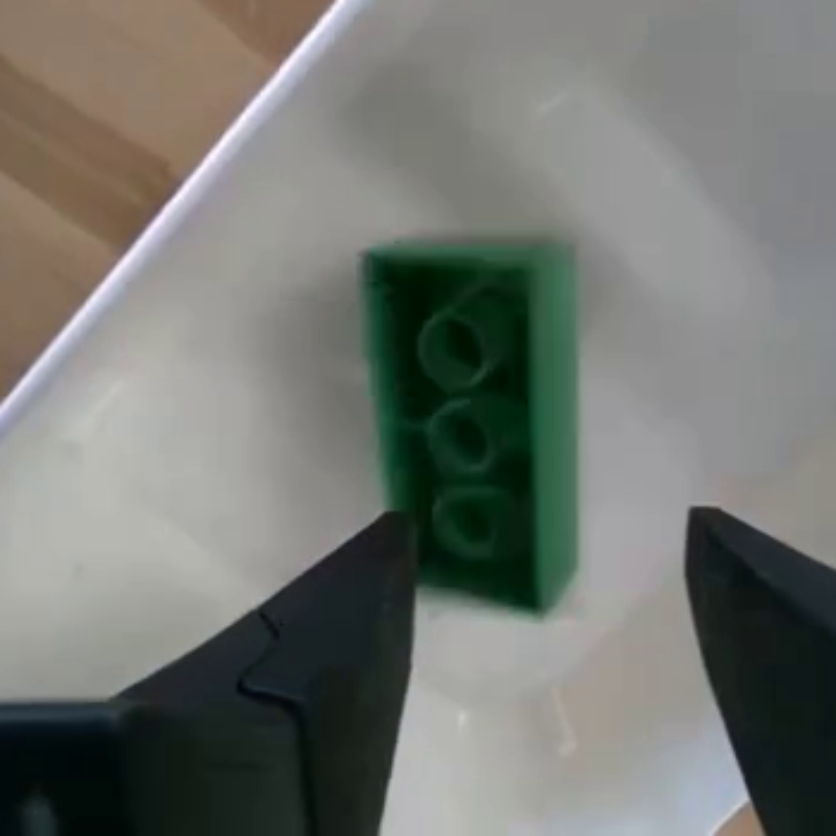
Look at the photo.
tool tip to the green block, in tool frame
For the tool tip to get to the green block, move it 1 in to the left, 0 in up and 1 in forward.
